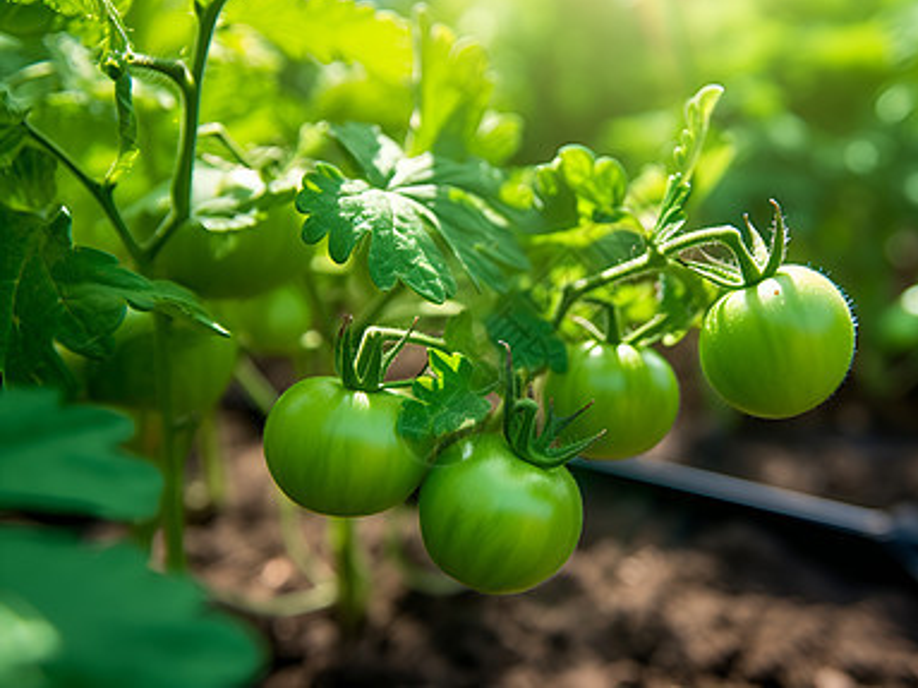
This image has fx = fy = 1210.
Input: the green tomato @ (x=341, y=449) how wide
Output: approx. 2.1 inches
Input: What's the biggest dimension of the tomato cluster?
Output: approx. 7.2 inches
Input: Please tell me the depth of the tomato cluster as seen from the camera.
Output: approx. 14.9 inches
